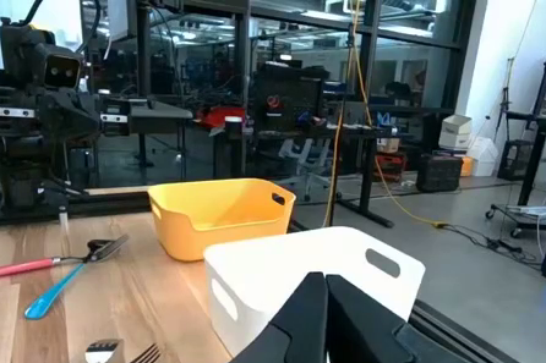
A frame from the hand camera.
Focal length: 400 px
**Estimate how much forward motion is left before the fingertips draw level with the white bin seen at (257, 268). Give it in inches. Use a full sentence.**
Depth-wise, along the approach, the white bin seen at (257, 268) lies in front of the fingers by 11.4 in.

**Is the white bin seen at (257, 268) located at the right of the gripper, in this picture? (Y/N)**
N

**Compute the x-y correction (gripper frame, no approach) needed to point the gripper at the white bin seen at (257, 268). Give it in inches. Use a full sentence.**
It's 1.8 in left and 5.6 in down in the gripper's frame.

